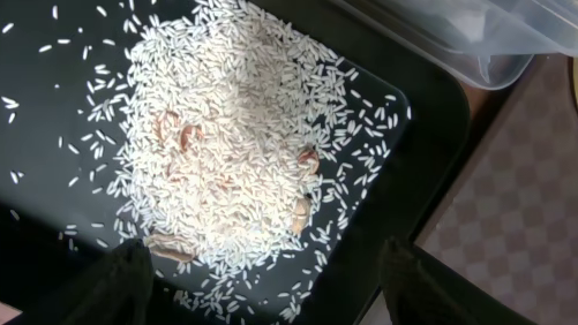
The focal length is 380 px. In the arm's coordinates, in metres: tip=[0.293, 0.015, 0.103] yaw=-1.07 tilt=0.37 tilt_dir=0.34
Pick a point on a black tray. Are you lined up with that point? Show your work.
Black tray: at (6, 182)
Going straight down, the gripper lands at: (248, 169)
Offset right in the picture ≈ -0.130 m
Offset up in the picture ≈ -0.009 m
Picture right, in the arm's axes = (cos(yaw), sin(yaw)) = (cos(-1.07), sin(-1.07)) = (0.480, -0.877)
Picture up, in the arm's axes = (-sin(yaw), cos(yaw)) = (0.877, 0.480)
Move = offset right × picture right + offset up × picture up = -0.130 × (0.480, -0.877) + (-0.009) × (0.877, 0.480) = (-0.070, 0.110) m
Goal = tip + move = (0.293, 0.015) + (-0.070, 0.110) = (0.223, 0.125) m
Length of the move = √((-0.070)² + 0.110²) = 0.130 m
Lined up (within 0.02 m)? 0.130 ≥ 0.02, so no
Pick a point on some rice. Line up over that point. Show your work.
Rice: at (226, 136)
Going straight down, the gripper lands at: (248, 169)
Offset right in the picture ≈ -0.012 m
Offset up in the picture ≈ 0.018 m
Picture right, in the arm's axes = (cos(yaw), sin(yaw)) = (cos(-1.07), sin(-1.07)) = (0.480, -0.877)
Picture up, in the arm's axes = (-sin(yaw), cos(yaw)) = (0.877, 0.480)
Move = offset right × picture right + offset up × picture up = -0.012 × (0.480, -0.877) + 0.018 × (0.877, 0.480) = (0.010, 0.019) m
Goal = tip + move = (0.293, 0.015) + (0.010, 0.019) = (0.303, 0.034) m
Length of the move = √(0.010² + 0.019²) = 0.021 m
Lined up before moving (within 0.02 m)? 0.021 ≥ 0.02, so no
